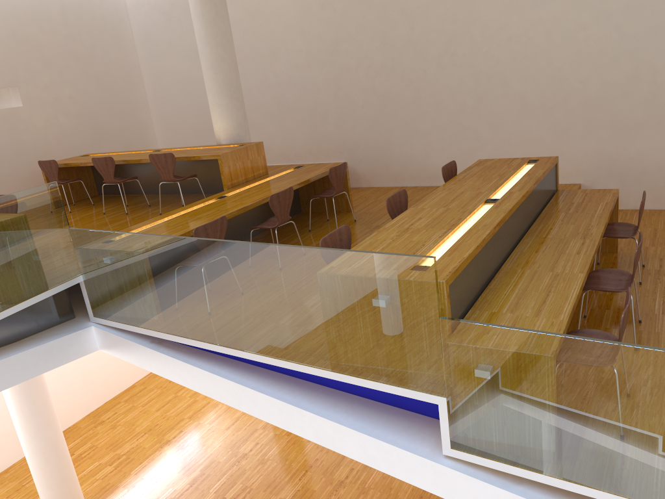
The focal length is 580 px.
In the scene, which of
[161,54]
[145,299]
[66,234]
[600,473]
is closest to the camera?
[600,473]

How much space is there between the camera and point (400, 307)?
296 cm

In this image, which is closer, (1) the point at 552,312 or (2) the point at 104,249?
(1) the point at 552,312

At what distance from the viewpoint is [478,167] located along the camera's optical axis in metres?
5.47

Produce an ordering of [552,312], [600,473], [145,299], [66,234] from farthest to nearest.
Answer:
[66,234], [145,299], [552,312], [600,473]

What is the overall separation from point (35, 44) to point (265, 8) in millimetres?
3265

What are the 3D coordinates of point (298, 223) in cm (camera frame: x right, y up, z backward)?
(-40, 30, -678)

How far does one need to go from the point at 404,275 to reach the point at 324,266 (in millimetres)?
497

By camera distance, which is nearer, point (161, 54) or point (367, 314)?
point (367, 314)

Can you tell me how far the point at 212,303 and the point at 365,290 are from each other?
4.13 ft

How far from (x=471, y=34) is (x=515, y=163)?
226 centimetres

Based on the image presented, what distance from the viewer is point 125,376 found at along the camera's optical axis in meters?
9.62

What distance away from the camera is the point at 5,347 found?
4318 mm

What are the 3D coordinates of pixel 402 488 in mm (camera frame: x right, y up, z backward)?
(768, -2626, -6337)

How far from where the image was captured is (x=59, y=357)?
448 cm

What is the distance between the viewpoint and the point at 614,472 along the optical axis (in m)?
2.58

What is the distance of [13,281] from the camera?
164 inches

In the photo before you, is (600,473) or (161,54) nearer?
(600,473)

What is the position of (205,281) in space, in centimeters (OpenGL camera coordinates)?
(-84, -21, -380)

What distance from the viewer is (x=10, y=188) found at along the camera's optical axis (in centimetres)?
784

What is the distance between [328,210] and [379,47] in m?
2.26

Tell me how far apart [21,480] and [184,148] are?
4.92m

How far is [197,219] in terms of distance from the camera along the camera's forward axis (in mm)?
4998
